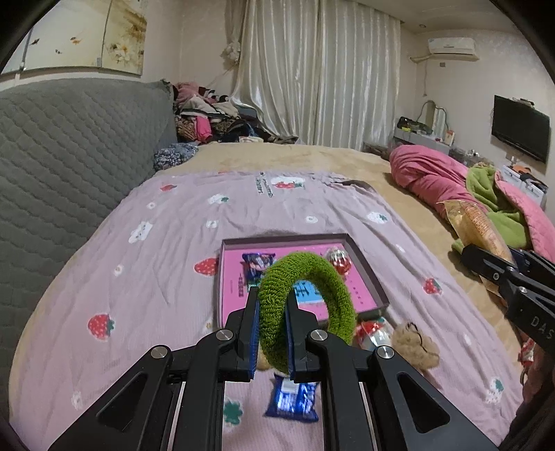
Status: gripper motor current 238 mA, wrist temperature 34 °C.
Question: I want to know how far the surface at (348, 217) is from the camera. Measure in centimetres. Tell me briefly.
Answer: The camera sees the surface at (348, 217) at a depth of 62.2 cm.

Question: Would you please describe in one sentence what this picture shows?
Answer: A robot gripper reaches over a bed in a bedroom, where a shallow dark-edged tray and several small items lie on a patterned sheet.

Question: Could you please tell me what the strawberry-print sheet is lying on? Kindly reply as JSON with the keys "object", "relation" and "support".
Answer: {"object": "strawberry-print sheet", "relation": "on", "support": "bed"}

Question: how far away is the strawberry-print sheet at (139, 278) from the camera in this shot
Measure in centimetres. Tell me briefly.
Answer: The strawberry-print sheet at (139, 278) is at a depth of 38.5 cm.

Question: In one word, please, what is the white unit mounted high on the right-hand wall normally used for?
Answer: Cooling

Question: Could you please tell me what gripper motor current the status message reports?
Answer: The reported gripper motor current is 238 mA.

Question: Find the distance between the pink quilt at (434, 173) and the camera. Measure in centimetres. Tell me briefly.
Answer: The distance from the camera to the pink quilt at (434, 173) is 73.3 cm.

